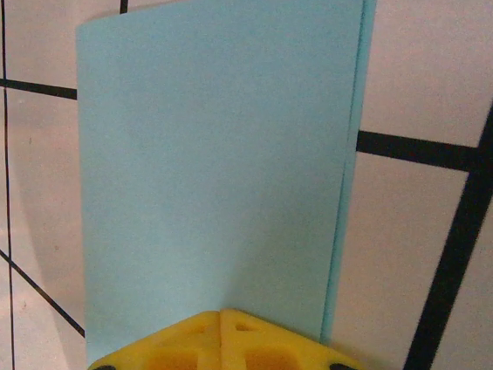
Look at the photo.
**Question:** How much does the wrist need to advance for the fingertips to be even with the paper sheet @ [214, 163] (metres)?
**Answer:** 0.007 m

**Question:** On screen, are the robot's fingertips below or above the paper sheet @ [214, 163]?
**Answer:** Below

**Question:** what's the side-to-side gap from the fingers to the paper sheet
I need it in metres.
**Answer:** Left by 0.002 m

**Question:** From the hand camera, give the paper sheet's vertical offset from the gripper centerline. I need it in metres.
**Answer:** Up by 0.045 m

